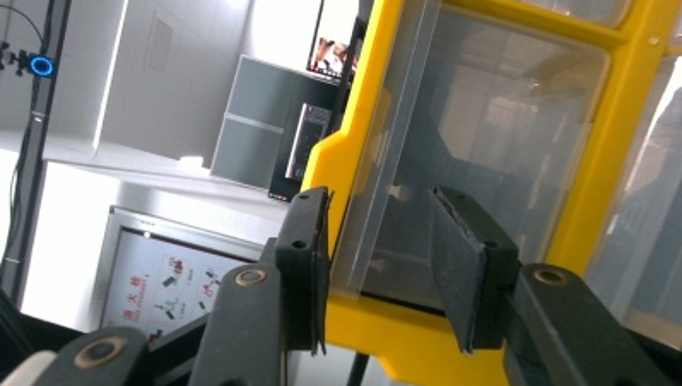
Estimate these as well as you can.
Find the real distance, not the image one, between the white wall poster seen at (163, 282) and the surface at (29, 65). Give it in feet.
2.8 ft
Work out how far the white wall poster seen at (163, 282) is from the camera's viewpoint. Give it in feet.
4.7 ft
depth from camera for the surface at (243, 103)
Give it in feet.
6.7 ft
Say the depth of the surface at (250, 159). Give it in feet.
6.7 ft
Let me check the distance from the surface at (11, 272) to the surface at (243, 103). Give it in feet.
4.1 ft
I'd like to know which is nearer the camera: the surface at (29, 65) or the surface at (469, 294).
the surface at (469, 294)
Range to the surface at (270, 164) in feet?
6.7 ft
